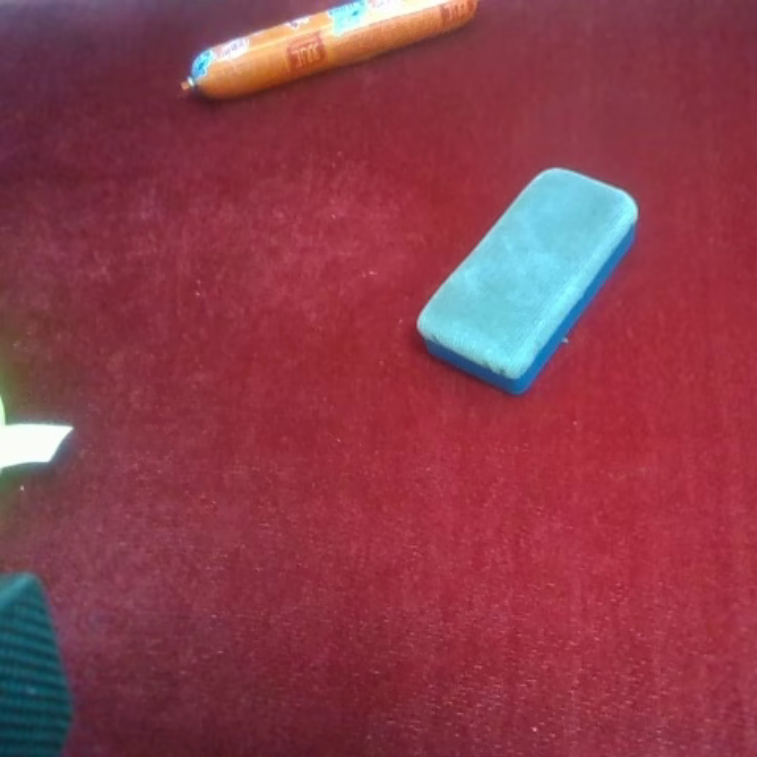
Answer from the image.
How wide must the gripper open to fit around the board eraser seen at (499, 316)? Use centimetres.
5.7 centimetres.

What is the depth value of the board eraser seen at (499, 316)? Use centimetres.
42.1 centimetres.

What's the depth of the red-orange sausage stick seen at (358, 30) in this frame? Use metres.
0.554 metres.

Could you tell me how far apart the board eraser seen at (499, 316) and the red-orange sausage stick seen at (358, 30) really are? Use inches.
9.2 inches.

